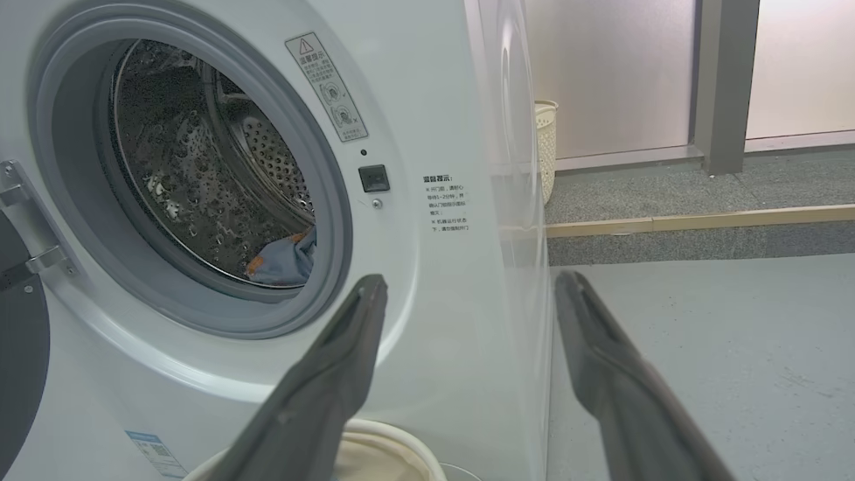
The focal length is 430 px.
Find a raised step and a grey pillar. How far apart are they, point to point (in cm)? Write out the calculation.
Raised step: at (788, 240), depth ≈ 92.0 cm
Grey pillar: at (723, 42), depth ≈ 98.1 cm
Gap in the image plane ≈ 46.7 cm
Depth gap = 98.1 - 92.0 = 6.1 cm
Straight-line distance = sqrt(gap in the image plane^2 + depth gap^2) = sqrt(46.7^2 + 6.1^2) = 47.1 cm
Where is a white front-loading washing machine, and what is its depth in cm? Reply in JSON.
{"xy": [447, 69], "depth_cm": 28.3}
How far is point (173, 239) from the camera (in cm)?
53.6
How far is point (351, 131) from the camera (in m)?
0.335
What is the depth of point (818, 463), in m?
0.538
